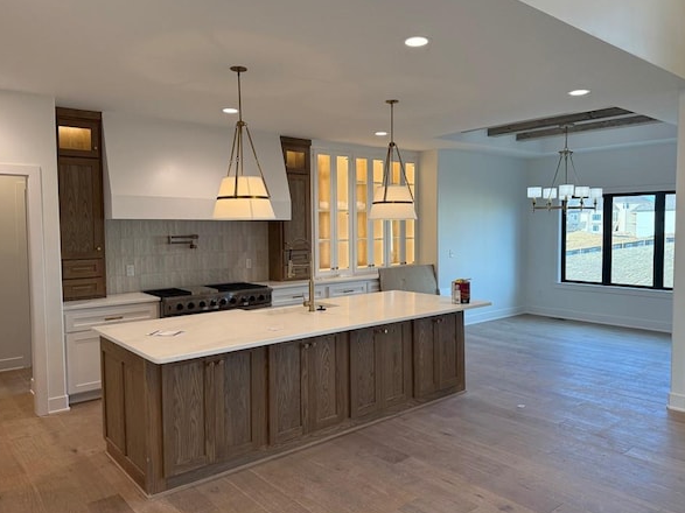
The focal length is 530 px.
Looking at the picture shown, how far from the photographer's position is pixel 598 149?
7.80 metres

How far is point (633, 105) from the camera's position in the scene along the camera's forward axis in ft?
15.9

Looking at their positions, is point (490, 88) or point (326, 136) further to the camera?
point (326, 136)

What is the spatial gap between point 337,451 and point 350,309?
114 cm

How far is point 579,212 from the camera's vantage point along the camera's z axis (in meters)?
8.41

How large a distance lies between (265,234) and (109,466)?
3.34 m

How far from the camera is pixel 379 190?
4.26 meters

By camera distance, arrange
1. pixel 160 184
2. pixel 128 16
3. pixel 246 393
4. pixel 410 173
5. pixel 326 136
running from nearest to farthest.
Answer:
pixel 128 16, pixel 246 393, pixel 160 184, pixel 326 136, pixel 410 173

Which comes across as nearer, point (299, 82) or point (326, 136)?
point (299, 82)

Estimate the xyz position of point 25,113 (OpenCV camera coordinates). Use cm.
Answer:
(-255, -115, 425)

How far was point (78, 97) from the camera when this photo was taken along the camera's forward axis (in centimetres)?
431

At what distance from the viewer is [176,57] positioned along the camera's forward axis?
3.32 metres

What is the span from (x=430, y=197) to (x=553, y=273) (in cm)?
271

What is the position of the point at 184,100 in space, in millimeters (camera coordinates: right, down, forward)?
(-1315, -1302, 4402)

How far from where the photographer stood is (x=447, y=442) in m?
3.78

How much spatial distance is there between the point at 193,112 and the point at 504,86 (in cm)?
274

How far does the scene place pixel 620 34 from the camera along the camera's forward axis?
325 cm

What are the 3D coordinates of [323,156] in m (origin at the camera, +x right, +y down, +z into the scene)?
(-0.23, -1.26, 6.64)

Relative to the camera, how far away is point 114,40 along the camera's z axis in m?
3.03

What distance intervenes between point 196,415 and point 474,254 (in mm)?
5780

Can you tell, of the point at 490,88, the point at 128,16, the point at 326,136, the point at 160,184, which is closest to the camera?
the point at 128,16

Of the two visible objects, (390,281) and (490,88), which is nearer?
(490,88)

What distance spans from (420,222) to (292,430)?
4.71m
